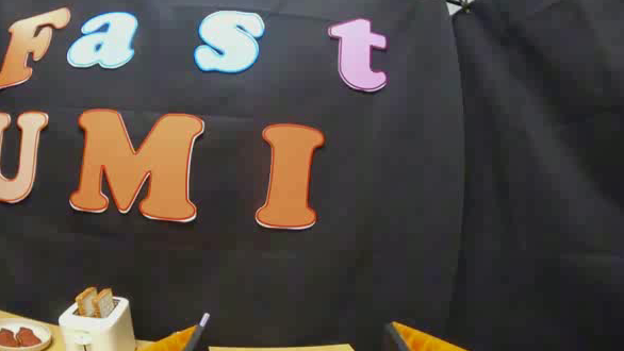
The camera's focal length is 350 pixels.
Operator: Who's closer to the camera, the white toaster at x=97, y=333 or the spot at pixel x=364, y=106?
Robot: The white toaster at x=97, y=333
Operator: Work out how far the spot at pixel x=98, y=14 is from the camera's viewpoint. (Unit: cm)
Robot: 85.4 centimetres
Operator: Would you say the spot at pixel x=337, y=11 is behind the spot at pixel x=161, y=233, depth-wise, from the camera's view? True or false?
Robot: True
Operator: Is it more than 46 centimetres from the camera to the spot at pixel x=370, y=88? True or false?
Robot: True
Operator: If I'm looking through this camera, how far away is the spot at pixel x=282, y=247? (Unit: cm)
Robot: 83.4 centimetres
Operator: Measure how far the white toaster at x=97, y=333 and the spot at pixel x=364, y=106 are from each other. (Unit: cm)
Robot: 88.1 centimetres
